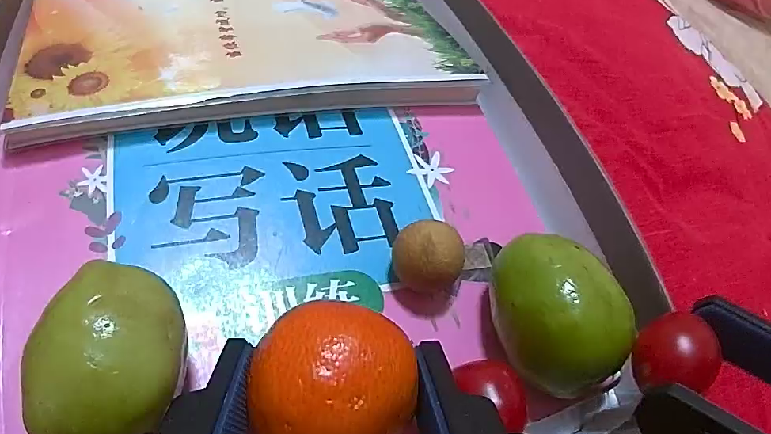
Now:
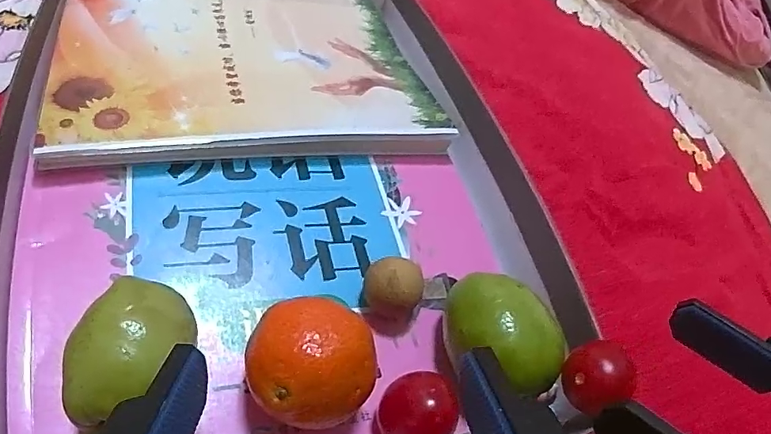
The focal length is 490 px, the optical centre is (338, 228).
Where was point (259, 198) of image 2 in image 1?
[262, 161]
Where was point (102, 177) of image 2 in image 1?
[80, 151]
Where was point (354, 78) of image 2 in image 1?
[365, 25]
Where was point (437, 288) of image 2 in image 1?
[478, 256]
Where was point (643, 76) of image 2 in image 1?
[672, 22]
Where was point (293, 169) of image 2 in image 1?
[301, 127]
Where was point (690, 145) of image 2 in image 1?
[728, 93]
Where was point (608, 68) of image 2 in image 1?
[635, 14]
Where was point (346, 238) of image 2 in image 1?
[368, 202]
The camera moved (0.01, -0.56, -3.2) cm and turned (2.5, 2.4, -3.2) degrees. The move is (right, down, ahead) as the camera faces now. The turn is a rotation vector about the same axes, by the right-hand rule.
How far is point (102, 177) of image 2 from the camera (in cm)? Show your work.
Match in image 1: (80, 151)
Lens distortion: too large to triangulate
Estimated depth ≈ 18.9 cm
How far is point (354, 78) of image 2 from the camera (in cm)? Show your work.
Match in image 1: (365, 25)
Lens distortion: too large to triangulate
Estimated depth ≈ 25.7 cm
